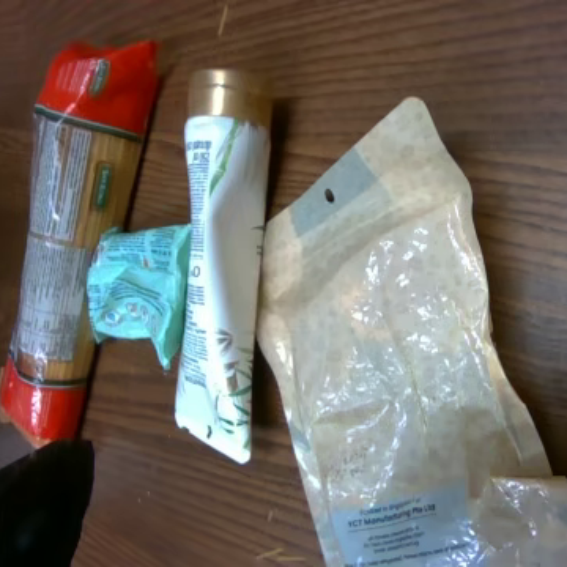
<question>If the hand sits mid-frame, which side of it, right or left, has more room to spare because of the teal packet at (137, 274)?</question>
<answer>right</answer>
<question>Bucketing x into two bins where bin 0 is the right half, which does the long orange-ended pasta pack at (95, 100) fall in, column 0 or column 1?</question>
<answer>column 1</answer>
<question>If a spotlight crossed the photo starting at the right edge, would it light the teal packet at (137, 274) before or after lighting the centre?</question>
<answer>after</answer>
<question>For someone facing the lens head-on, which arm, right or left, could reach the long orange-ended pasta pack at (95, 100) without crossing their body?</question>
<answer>right</answer>
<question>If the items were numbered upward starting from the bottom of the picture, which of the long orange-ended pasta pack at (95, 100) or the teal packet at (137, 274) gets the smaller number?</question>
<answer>the teal packet</answer>
